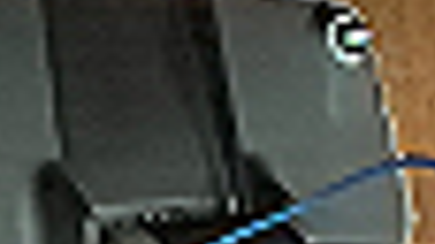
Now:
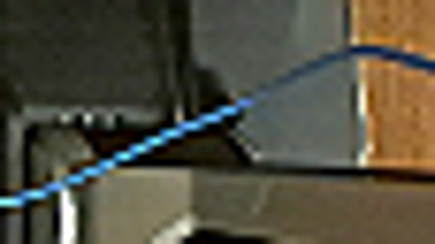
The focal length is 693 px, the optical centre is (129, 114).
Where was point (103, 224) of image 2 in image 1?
out of view
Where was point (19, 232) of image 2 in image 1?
out of view
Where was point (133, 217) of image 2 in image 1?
out of view
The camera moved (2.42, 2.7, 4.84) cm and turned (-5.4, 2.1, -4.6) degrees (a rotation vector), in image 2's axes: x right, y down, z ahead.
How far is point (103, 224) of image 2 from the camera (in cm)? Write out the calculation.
In image 1: out of view, so can't triangulate
Estimated depth ≈ 41.8 cm
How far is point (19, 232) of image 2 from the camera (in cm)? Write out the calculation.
In image 1: out of view, so can't triangulate
Estimated depth ≈ 46.3 cm
